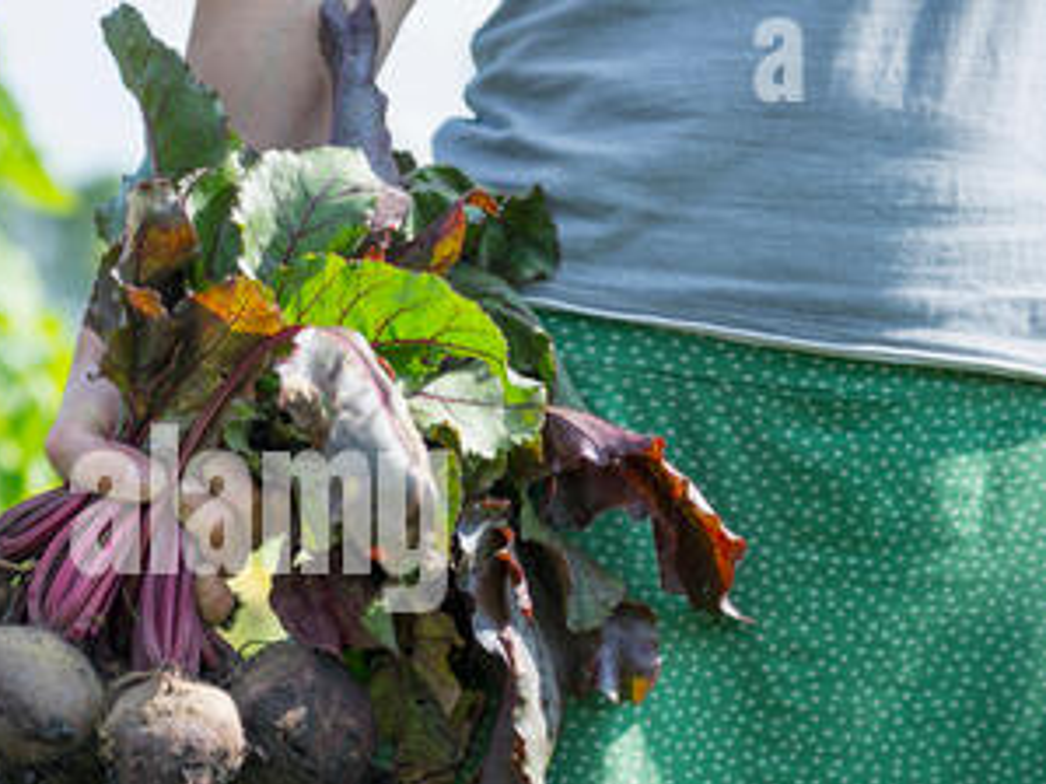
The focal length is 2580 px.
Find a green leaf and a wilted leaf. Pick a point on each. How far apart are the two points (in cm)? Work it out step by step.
Green leaf: at (397, 316), depth ≈ 113.2 cm
Wilted leaf: at (519, 712), depth ≈ 114.2 cm
Gap across the image ≈ 18.3 cm
Depth gap = 114.2 − 113.2 = 1.0 cm
Total distance = √(gap across the image² + depth gap²) = √(18.3² + 1.0²) = 18.3 cm
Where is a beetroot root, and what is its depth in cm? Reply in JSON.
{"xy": [169, 761], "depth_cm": 109.8}
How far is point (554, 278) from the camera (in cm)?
123.3
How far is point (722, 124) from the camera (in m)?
1.21
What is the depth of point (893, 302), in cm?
120.0
